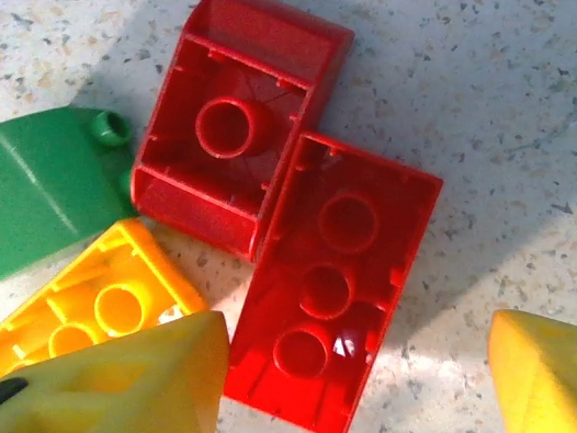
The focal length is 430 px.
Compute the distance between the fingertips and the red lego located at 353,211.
1.0 inches
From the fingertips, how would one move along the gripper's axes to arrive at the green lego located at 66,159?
left 2.7 inches / up 1.2 inches / forward 0.9 inches
